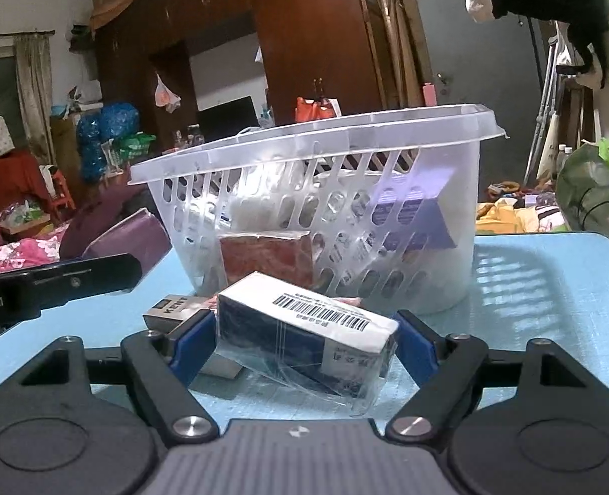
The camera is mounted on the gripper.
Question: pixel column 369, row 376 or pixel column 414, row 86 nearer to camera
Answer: pixel column 369, row 376

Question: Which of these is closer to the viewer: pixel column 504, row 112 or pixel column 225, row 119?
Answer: pixel column 504, row 112

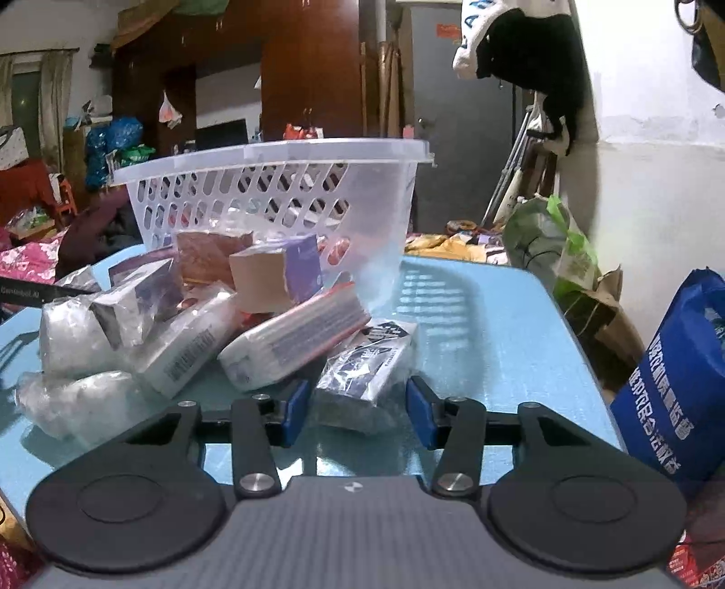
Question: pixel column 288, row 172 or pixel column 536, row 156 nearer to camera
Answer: pixel column 288, row 172

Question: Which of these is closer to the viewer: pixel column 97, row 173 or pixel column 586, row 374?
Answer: pixel column 586, row 374

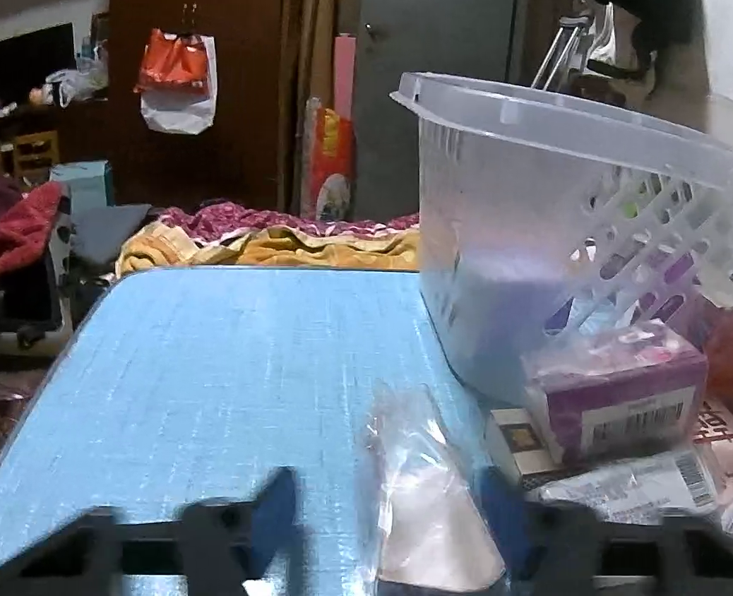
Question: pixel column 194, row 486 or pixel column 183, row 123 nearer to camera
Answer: pixel column 194, row 486

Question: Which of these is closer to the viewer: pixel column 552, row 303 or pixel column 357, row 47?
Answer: pixel column 552, row 303

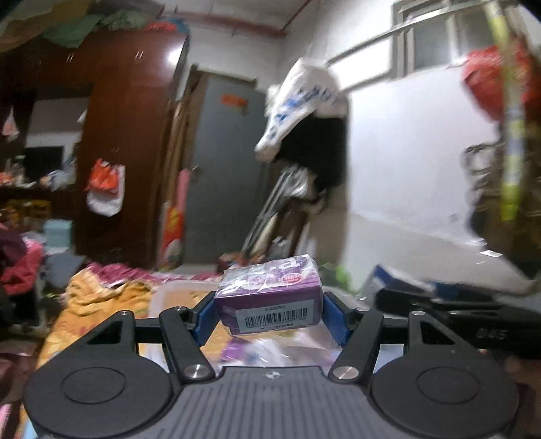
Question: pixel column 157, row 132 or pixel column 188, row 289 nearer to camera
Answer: pixel column 188, row 289

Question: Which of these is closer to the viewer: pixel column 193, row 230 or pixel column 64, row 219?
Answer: pixel column 64, row 219

